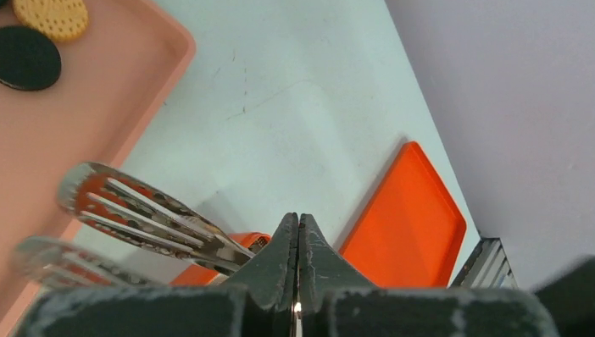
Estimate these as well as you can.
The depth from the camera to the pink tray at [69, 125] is 28.2 cm.
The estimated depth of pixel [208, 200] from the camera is 35.7 cm.
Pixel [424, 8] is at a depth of 64.0 cm.
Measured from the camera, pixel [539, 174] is 62.5 cm away.
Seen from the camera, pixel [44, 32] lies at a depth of 27.3 cm.
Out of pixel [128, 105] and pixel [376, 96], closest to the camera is pixel [128, 105].
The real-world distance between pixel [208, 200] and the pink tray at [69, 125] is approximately 13.3 cm.
